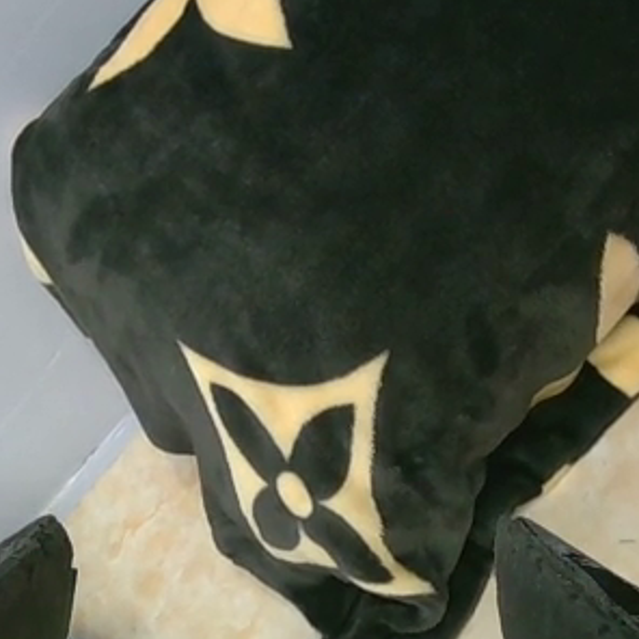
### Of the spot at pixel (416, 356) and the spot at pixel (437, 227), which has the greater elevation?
the spot at pixel (437, 227)

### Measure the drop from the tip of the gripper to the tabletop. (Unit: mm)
312 mm

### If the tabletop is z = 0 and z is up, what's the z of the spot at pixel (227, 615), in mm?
0 mm

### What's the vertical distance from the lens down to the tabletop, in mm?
428 mm

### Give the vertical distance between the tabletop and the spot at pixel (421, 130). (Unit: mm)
178 mm

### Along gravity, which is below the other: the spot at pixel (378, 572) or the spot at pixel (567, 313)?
the spot at pixel (378, 572)

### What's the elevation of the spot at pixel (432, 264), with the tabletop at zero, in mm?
150 mm

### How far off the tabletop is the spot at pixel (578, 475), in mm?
0 mm

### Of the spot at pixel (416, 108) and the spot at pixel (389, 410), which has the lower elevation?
the spot at pixel (389, 410)

